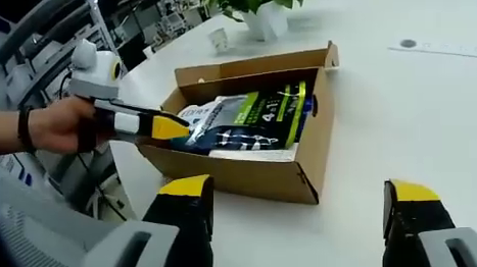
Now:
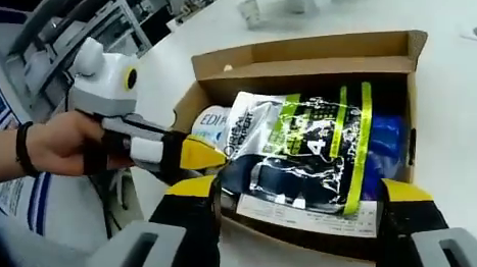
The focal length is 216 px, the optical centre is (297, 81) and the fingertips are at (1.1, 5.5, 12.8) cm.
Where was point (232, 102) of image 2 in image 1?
[205, 102]
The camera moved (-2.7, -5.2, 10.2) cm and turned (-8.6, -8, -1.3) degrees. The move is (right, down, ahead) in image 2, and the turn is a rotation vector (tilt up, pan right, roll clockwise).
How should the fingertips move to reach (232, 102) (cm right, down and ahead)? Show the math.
Match in image 1: (205, 102)
Lens distortion: small
With the camera's turn undone = (205, 102) rotated by (8.6, 8, 1.3) degrees = (239, 68)
Parallax in y = 68 - 102 = -34 px
Pixels from centre = 68 - 81 = -13 px
Depth = (focal length * move down - pixels from centre * move ahead) / parallax = (216 * (-5.2) - (-13) * 10.2) / (-34) = (-1123.2 - (-132.6)) / (-34) = -990.6 / (-34) = 29.1 cm
Right of the camera: about -9.1 cm
Down from the camera: about 2.9 cm
From the fingertips = (right, down, depth) - fingertips = (-9.1, 2.9, 29.1) - (1.1, 5.5, 12.8) = (-10.2, -2.6, 16.3) cm
If I closed now, would that point be between the fingertips? no
